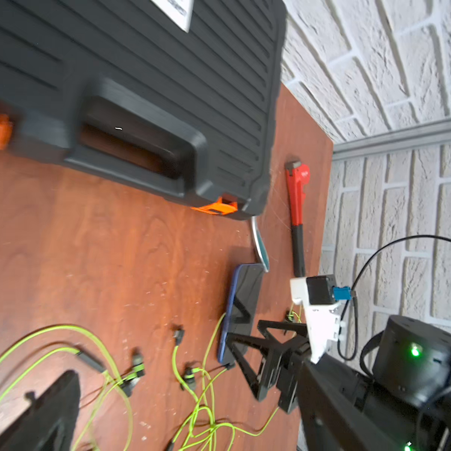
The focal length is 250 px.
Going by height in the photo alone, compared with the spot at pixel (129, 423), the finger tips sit higher.
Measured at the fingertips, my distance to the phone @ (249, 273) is 314 mm.
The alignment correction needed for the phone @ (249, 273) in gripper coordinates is 93 mm right and 145 mm down.
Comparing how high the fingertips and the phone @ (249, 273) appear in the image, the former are lower.
